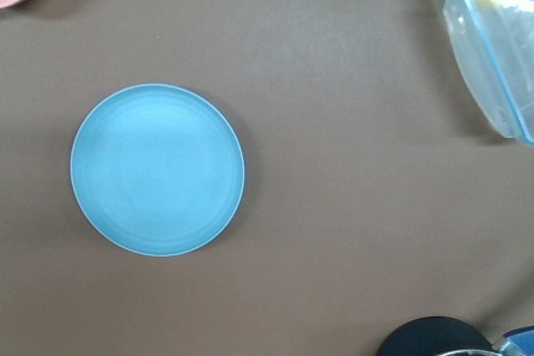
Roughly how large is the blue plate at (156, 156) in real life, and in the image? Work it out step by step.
Real span ≈ 19.9 cm
Opposite edges: (71, 170), (243, 170)
Span in pixels = 243 − 71 = 172 px
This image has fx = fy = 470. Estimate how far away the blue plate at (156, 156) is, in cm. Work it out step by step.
Depth = focal length × real span / span in pixels = 470 × 19.9 / 172 = 54.4 cm
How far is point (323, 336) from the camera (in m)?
0.609
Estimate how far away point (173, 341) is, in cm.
61.5
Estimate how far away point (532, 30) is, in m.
0.450
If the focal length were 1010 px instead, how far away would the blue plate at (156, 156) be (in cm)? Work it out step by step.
Depth = focal length × real span / span in pixels = 1010 × 19.9 / 172 = 116.9 cm
